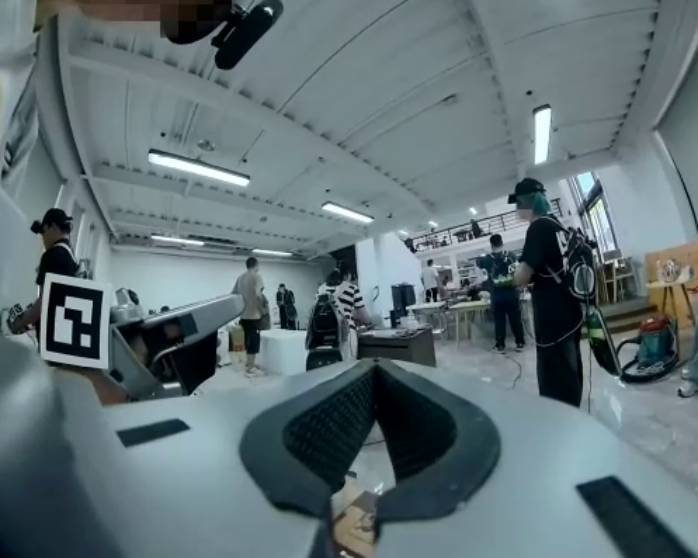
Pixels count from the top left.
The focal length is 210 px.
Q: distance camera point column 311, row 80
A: 137 cm
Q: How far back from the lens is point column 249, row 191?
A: 315 cm
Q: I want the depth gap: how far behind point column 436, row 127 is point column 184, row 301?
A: 273 cm
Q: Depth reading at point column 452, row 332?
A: 401 cm
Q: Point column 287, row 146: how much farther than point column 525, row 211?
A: 131 cm
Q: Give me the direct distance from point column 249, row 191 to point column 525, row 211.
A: 360 cm
